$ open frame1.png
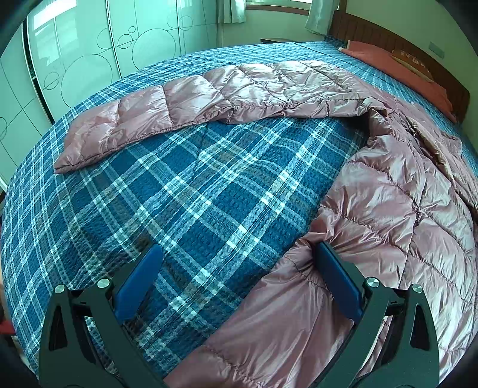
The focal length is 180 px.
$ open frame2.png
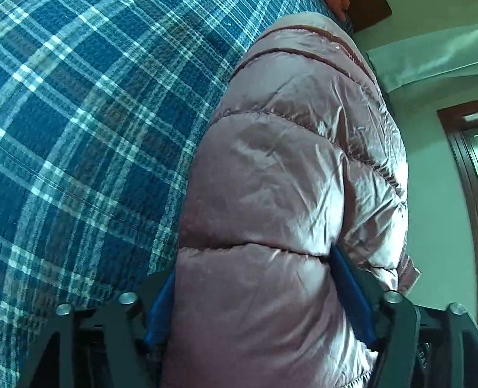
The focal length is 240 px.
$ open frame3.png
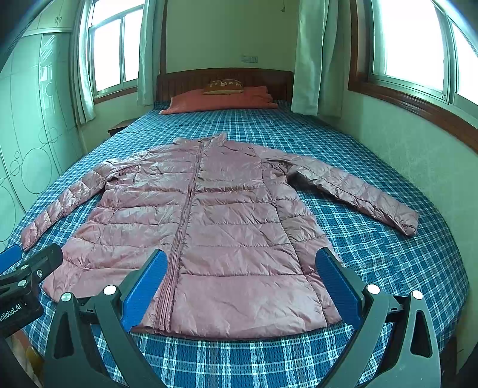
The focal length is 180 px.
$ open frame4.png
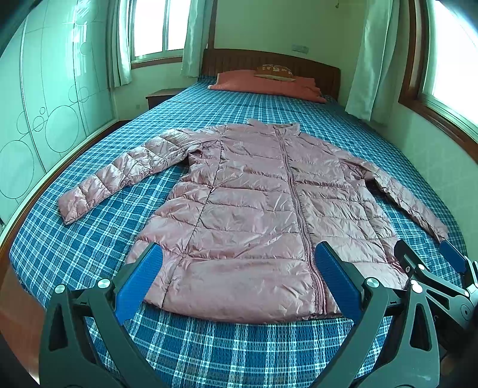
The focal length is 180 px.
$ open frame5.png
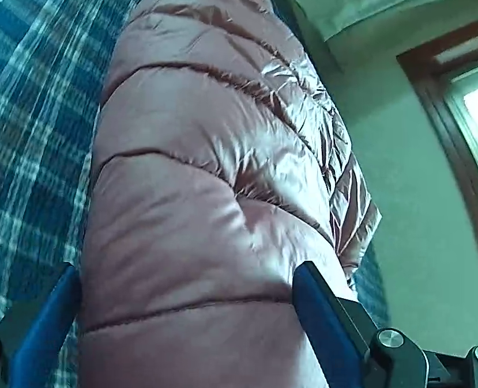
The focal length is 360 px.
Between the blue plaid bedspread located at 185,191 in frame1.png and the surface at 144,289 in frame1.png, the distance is three inches.
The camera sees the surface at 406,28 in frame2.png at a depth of forty inches.
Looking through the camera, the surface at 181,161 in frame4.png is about seventeen inches away.
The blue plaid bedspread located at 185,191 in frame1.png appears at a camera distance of five inches.
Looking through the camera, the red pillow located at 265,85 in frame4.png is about fifty-three inches away.
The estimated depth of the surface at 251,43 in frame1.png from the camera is sixty-four inches.
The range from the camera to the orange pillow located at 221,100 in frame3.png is fifty-five inches.
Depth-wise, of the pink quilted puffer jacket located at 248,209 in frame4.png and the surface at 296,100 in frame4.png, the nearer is the pink quilted puffer jacket located at 248,209 in frame4.png.
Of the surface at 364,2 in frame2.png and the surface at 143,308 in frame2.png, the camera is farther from the surface at 364,2 in frame2.png.
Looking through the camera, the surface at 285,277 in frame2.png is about four inches away.
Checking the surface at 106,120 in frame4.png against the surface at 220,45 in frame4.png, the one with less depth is the surface at 220,45 in frame4.png.
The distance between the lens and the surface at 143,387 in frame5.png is four inches.
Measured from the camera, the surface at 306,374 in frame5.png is four inches away.
